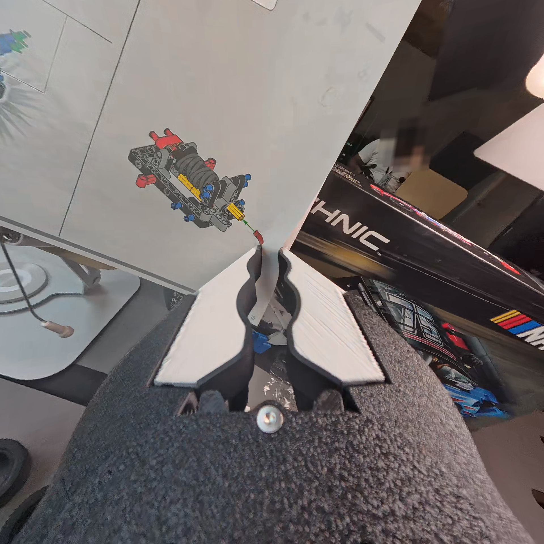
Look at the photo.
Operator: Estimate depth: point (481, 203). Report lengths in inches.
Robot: 58.5 in
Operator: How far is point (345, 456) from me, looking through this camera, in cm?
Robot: 4.6 cm
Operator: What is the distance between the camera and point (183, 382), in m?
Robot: 0.063 m
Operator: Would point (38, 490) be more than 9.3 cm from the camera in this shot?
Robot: Yes
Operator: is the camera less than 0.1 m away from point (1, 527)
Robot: No
